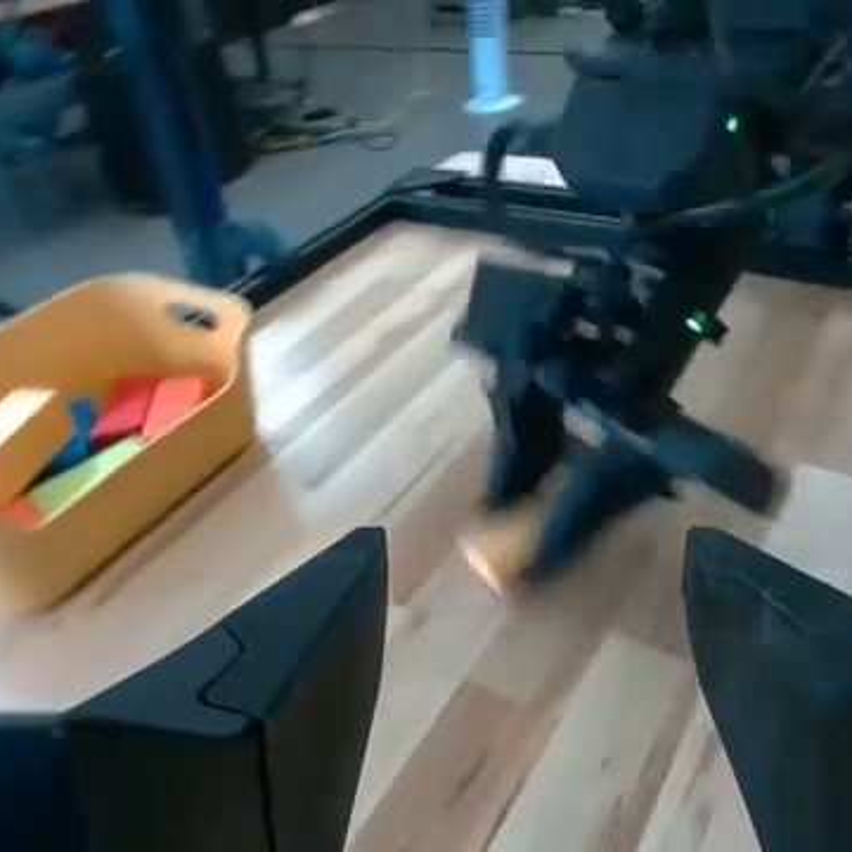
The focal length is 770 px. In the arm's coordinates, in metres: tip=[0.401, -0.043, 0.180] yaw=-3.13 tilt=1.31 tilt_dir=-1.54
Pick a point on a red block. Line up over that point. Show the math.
Red block: pixel (176, 391)
Where the gripper would land: below the picture
Error right in the picture ≈ -0.201 m
Error up in the picture ≈ 0.306 m
Picture right, in the arm's axes = (cos(yaw), sin(yaw)) = (cos(-3.13), sin(-3.13)) = (-1.000, -0.012)
Picture up, in the arm's axes = (-sin(yaw), cos(yaw)) = (0.012, -1.000)
Move = error right · picture right + error up · picture up = -0.201 · (-1.000, -0.012) + 0.306 · (0.012, -1.000) = (0.205, -0.304) m
New position = tip + move = (0.401, -0.043) + (0.205, -0.304) = (0.606, -0.347) m
Distance to move = √(0.205² + (-0.304)²) = 0.367 m
Lined up to begin with (within 0.02 m)? 0.367 ≥ 0.02, so no
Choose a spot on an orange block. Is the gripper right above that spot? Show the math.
Orange block: pixel (3, 450)
Where the gripper would land: below the picture
Error right in the picture ≈ -0.258 m
Error up in the picture ≈ 0.226 m
Picture right, in the arm's axes = (cos(yaw), sin(yaw)) = (cos(-3.13), sin(-3.13)) = (-1.000, -0.012)
Picture up, in the arm's axes = (-sin(yaw), cos(yaw)) = (0.012, -1.000)
Move = error right · picture right + error up · picture up = -0.258 · (-1.000, -0.012) + 0.226 · (0.012, -1.000) = (0.261, -0.223) m
New position = tip + move = (0.401, -0.043) + (0.261, -0.223) = (0.662, -0.266) m
Distance to move = √(0.261² + (-0.223)²) = 0.343 m
Lined up (within 0.02 m)? 0.343 ≥ 0.02, so no
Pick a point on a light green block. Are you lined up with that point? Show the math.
Light green block: pixel (81, 476)
Where the gripper would land: below the picture
Error right in the picture ≈ -0.231 m
Error up in the picture ≈ 0.235 m
Picture right, in the arm's axes = (cos(yaw), sin(yaw)) = (cos(-3.13), sin(-3.13)) = (-1.000, -0.012)
Picture up, in the arm's axes = (-sin(yaw), cos(yaw)) = (0.012, -1.000)
Move = error right · picture right + error up · picture up = -0.231 · (-1.000, -0.012) + 0.235 · (0.012, -1.000) = (0.234, -0.232) m
New position = tip + move = (0.401, -0.043) + (0.234, -0.232) = (0.635, -0.275) m
Distance to move = √(0.234² + (-0.232)²) = 0.330 m
Lined up (within 0.02 m)? 0.330 ≥ 0.02, so no
